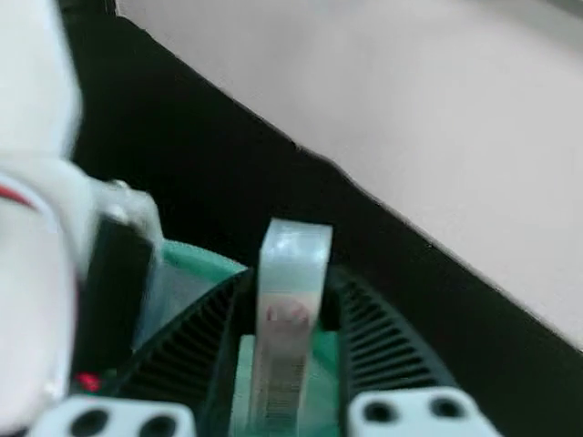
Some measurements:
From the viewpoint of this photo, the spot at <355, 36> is 322 mm away.
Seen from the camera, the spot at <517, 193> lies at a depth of 316 mm.
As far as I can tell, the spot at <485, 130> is 303 mm from the camera.
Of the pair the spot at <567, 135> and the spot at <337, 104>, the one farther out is the spot at <337, 104>.
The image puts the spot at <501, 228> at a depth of 345 mm.
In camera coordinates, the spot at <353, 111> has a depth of 367 mm.
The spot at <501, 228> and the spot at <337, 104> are 177 mm apart.
